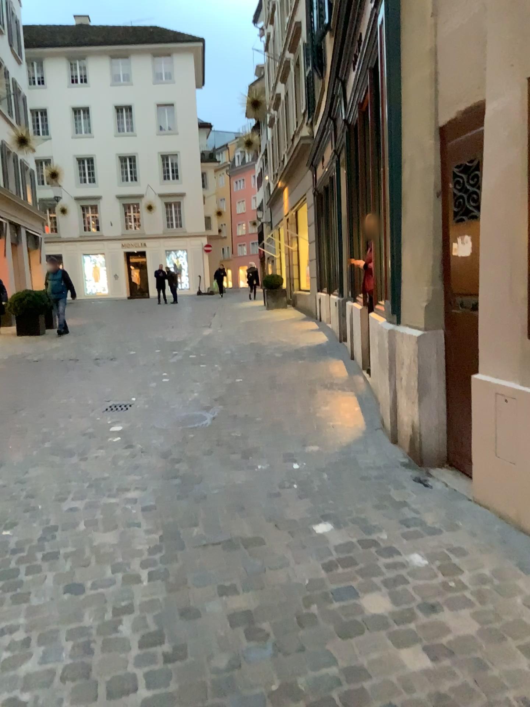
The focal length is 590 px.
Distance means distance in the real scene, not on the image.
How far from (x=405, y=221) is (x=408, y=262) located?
0.26m

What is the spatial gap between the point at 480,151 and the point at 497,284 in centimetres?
73

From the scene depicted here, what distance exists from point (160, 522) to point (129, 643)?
1.02 meters

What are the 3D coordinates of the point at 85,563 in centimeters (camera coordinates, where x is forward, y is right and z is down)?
(264, -80, 98)

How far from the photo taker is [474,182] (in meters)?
3.03

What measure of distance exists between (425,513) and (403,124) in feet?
7.44

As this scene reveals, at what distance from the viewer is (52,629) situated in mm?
2148

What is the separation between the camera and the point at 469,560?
7.82ft

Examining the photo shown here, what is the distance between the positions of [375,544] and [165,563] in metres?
0.93

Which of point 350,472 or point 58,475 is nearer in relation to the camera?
point 350,472

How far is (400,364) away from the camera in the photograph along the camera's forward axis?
383 cm

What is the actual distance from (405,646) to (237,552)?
94cm

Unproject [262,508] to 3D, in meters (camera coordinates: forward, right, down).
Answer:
(3.11, -0.01, 0.86)

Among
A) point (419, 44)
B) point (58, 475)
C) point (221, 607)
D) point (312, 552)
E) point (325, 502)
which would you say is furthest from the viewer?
point (58, 475)

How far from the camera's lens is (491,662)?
1788 millimetres

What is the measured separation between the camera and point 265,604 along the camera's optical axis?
86.7 inches

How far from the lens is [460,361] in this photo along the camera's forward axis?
3176mm

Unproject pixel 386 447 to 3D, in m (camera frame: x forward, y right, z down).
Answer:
(4.01, 0.84, 0.69)

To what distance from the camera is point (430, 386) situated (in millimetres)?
3438

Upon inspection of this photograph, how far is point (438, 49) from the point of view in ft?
10.3

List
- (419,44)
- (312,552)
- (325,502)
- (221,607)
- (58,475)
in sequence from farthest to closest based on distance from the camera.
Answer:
(58,475), (419,44), (325,502), (312,552), (221,607)

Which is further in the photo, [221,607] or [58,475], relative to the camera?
[58,475]
